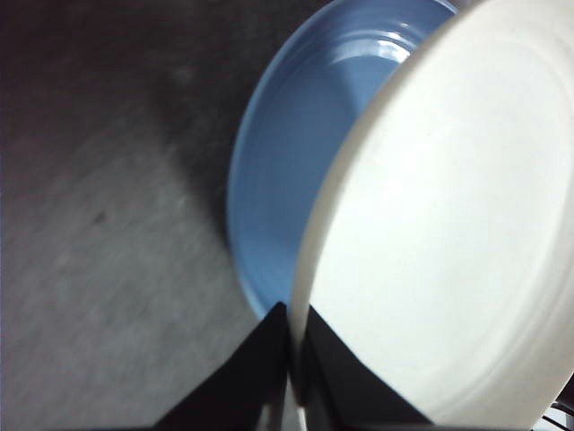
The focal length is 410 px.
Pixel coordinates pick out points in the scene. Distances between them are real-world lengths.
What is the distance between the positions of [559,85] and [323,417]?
0.151 m

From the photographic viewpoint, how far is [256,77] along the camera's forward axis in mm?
197

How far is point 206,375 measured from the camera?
0.725 ft

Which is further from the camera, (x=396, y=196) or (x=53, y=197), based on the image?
(x=53, y=197)

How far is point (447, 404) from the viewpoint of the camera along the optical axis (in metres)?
0.201

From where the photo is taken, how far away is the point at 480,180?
15.3 cm

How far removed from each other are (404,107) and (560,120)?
10.7 centimetres

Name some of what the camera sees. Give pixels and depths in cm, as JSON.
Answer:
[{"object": "blue plate", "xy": [287, 171], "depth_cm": 21.1}, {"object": "white plate", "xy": [448, 233], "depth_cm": 15.3}]

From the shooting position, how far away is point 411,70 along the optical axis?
3.45 inches

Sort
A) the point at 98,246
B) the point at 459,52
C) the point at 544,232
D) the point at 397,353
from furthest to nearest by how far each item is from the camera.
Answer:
the point at 544,232
the point at 98,246
the point at 397,353
the point at 459,52

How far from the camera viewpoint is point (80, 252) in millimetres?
173

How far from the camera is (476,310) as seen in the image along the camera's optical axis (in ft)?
0.627

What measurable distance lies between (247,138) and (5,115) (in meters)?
0.092

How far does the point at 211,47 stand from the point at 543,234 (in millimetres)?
188

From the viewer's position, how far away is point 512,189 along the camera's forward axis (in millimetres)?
172

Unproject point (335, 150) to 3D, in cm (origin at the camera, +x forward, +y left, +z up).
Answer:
(22.3, -2.3, 3.6)

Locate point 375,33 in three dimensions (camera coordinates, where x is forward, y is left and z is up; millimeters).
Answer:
(211, -42, 94)

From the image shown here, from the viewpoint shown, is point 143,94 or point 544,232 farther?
point 544,232
